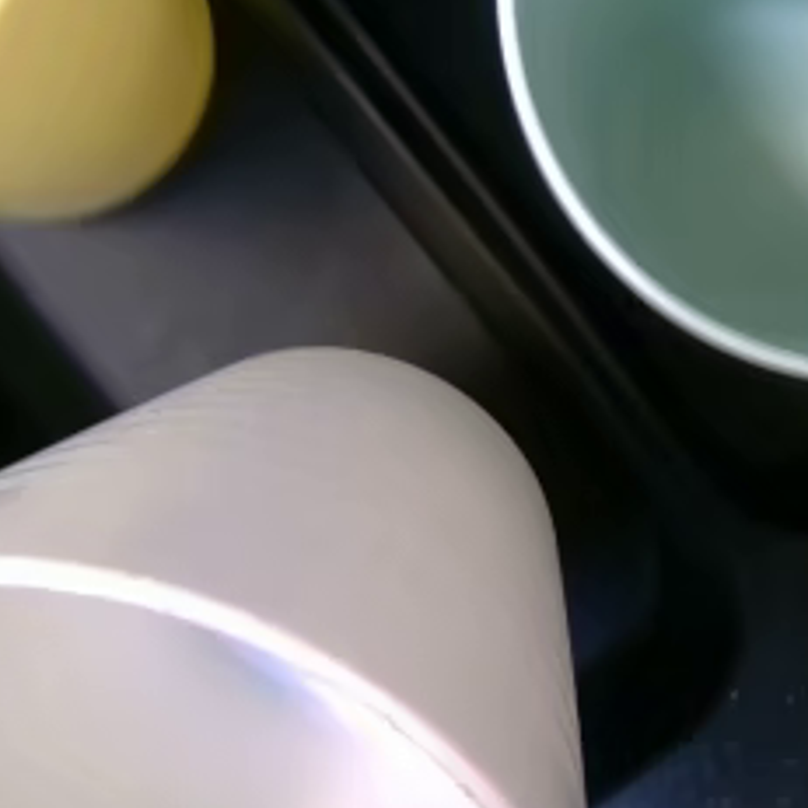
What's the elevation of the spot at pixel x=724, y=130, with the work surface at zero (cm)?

Approx. 1.6 centimeters.

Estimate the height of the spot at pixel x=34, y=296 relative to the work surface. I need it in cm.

Approx. 0.0 centimeters.

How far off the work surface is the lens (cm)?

Approx. 20.1 centimeters.

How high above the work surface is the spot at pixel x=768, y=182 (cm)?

Approx. 1.6 centimeters.

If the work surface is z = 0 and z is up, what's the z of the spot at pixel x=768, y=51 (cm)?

Approx. 1.9 centimeters.

